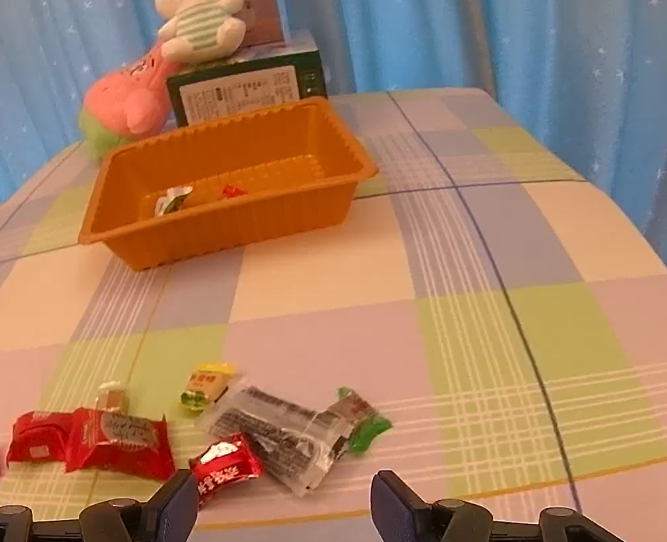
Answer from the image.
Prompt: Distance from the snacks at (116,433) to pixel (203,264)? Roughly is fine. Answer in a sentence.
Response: The estimated distance from the snacks at (116,433) to pixel (203,264) is 22cm.

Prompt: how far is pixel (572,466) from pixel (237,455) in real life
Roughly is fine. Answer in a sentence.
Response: The Euclidean distance from pixel (237,455) to pixel (572,466) measures 19cm.

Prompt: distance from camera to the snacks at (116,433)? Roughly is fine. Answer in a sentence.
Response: The estimated depth of the snacks at (116,433) from the camera is 26cm.

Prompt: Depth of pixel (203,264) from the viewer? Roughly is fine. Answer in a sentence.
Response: The distance from the camera to pixel (203,264) is 46cm.

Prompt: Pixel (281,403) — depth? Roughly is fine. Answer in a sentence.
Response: The estimated depth of pixel (281,403) from the camera is 29cm.

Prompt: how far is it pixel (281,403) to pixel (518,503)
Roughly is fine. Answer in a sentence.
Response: Pixel (281,403) and pixel (518,503) are 15cm apart.

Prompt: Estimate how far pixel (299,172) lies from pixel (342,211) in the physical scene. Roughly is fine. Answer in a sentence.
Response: Going straight from pixel (342,211) to pixel (299,172) covers 13cm.

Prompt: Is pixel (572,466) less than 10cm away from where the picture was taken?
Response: no

